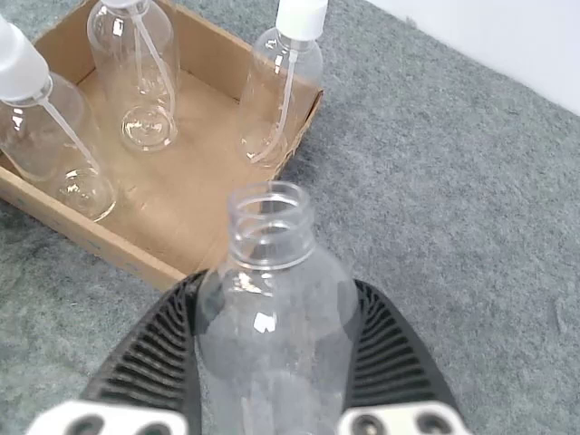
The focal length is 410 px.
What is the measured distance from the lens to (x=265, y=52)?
25.4cm

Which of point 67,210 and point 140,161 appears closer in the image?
point 67,210

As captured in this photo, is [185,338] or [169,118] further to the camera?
[169,118]

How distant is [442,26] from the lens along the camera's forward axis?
468 millimetres

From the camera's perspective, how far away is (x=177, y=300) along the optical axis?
0.114 meters

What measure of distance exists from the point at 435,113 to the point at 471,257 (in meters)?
0.158

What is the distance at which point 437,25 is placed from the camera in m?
0.469

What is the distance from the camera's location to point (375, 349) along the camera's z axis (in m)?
0.101

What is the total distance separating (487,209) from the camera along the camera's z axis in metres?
0.394

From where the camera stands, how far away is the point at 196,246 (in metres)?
0.322

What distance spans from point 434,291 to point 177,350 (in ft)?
0.940

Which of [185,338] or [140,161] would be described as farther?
[140,161]

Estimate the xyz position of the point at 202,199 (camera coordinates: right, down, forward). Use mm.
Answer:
(-80, -16, 340)

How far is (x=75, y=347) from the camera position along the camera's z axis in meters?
0.262

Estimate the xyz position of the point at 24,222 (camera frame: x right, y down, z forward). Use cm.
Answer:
(-19.0, 0.3, 28.4)

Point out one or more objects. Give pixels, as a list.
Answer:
- uncapped clear bottle (269, 218)

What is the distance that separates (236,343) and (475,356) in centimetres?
28.6

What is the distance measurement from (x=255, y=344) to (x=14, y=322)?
230 millimetres
